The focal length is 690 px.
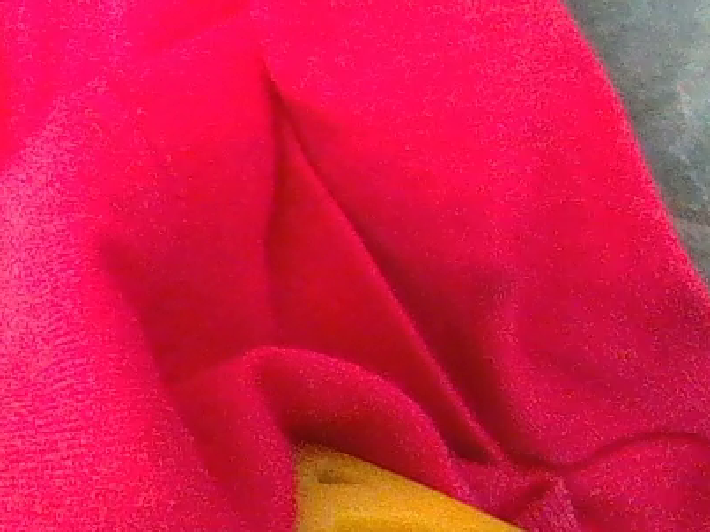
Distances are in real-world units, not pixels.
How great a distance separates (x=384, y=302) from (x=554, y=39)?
0.136 ft

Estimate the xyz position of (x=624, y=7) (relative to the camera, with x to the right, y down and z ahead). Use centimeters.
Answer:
(3.6, -3.4, 9.3)

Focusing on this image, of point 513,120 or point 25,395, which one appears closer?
point 25,395

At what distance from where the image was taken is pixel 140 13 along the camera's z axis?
0.326 ft

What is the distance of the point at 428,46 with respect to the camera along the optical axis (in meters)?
0.091

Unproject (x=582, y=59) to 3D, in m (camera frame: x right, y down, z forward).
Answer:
(0.029, -0.027, 0.090)

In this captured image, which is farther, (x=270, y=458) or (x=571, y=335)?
(x=571, y=335)

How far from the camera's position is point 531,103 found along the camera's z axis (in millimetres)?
92

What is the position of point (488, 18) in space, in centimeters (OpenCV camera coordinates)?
(1.7, -3.2, 9.0)

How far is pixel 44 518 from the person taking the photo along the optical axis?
0.061m

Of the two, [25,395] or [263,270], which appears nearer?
[25,395]

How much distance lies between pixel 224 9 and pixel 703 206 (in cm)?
7.4

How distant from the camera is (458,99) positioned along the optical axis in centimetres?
9.2

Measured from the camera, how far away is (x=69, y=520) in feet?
0.200

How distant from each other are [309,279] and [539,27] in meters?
0.046

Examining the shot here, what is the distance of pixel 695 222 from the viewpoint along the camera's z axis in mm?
101

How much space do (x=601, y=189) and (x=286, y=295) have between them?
45mm

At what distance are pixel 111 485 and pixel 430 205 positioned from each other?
0.179 ft

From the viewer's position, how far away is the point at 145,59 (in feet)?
0.331

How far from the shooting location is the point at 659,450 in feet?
0.331
